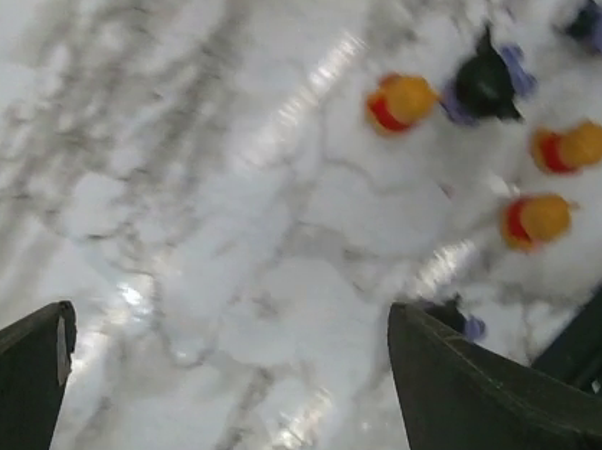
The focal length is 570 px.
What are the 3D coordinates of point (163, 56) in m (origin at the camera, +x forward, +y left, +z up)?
(0.338, 0.083, 0.102)

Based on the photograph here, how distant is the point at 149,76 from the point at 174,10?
44 millimetres

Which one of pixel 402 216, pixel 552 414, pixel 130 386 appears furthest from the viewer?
pixel 402 216

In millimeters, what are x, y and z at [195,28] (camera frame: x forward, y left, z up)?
(342, 65, 120)

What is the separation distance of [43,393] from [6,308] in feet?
0.75

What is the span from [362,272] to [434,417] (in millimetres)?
230

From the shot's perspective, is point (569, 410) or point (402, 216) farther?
point (402, 216)

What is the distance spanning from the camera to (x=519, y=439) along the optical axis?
0.08 meters

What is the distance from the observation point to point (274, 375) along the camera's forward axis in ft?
1.09

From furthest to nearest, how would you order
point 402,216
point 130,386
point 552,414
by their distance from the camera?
point 402,216, point 130,386, point 552,414

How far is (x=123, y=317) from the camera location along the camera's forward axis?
32.5 cm

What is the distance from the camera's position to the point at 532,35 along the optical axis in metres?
0.36

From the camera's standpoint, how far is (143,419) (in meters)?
0.32

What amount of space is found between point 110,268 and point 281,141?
12.7 cm

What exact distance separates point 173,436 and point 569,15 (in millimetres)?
354

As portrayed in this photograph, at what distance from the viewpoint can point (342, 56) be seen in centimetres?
35.0

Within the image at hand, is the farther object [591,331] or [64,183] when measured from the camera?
[591,331]

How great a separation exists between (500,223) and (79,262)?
254mm

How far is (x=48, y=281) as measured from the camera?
0.32 metres

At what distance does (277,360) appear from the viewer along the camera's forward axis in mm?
333

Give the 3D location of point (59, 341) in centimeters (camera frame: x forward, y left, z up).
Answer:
(13.3, 5.9, -2.9)

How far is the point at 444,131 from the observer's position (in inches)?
13.92
